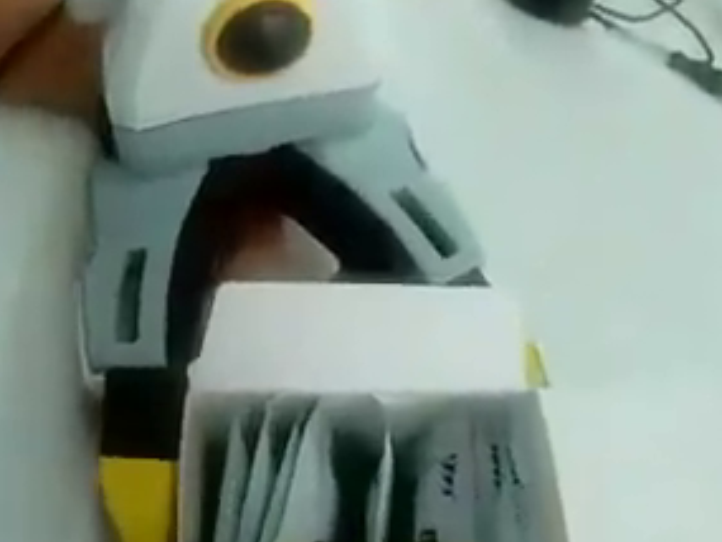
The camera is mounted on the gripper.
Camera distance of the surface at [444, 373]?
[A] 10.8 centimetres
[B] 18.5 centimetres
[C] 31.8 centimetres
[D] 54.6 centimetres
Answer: A
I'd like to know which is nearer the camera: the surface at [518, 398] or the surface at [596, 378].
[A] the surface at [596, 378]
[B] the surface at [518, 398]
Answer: B
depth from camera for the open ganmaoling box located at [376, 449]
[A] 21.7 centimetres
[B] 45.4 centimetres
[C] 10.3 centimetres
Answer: C
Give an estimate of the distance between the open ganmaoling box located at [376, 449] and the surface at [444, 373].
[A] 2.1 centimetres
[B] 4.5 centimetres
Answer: A
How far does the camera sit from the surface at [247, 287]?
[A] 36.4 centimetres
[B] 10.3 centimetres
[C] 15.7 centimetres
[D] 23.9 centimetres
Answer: B
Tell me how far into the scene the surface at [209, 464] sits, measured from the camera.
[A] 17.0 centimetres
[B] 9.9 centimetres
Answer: B
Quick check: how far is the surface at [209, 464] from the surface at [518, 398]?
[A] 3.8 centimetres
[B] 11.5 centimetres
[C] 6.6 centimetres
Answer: C
